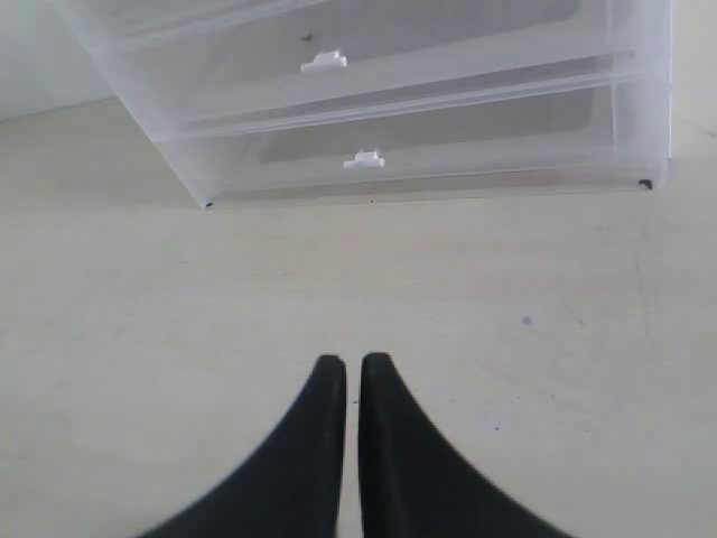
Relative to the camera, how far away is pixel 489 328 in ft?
0.944

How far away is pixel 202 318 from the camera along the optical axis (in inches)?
14.89

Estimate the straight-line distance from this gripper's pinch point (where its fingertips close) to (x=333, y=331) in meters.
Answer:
0.208

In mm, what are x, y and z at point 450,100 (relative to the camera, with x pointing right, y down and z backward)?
(56, -87, -330)

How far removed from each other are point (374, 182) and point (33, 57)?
62.4 centimetres

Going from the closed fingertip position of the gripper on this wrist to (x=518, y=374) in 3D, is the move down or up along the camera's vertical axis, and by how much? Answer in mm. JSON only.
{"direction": "down", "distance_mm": 30}

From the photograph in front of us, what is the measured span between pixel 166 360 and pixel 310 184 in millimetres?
172

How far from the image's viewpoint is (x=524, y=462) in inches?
9.25

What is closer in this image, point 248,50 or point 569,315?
point 569,315

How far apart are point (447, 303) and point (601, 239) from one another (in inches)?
3.52

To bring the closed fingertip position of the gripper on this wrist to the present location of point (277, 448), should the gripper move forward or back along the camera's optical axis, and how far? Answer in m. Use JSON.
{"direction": "back", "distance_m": 0.041}

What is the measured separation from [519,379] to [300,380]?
0.389 ft

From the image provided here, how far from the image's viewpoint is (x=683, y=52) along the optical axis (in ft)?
1.271

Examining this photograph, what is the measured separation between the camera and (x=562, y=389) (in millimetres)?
251

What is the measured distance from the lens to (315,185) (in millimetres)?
441

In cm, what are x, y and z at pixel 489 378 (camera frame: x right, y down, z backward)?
(6.4, 6.4, -26.8)

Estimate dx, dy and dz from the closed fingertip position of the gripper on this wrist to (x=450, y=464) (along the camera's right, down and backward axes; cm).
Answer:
(1.4, -0.1, 4.3)

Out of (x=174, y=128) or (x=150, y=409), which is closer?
(x=150, y=409)

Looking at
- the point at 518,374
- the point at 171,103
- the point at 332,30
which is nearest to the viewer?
the point at 518,374

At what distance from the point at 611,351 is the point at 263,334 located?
7.75 inches

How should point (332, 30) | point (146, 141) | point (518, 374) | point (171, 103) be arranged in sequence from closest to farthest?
point (518, 374)
point (332, 30)
point (171, 103)
point (146, 141)

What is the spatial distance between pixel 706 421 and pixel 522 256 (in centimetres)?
12.1

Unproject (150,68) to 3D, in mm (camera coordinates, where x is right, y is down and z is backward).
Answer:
(-142, -122, -386)

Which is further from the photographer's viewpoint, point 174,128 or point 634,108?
point 174,128

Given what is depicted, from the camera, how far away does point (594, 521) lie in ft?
0.690

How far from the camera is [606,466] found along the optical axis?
0.222 metres

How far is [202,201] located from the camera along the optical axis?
0.479 m
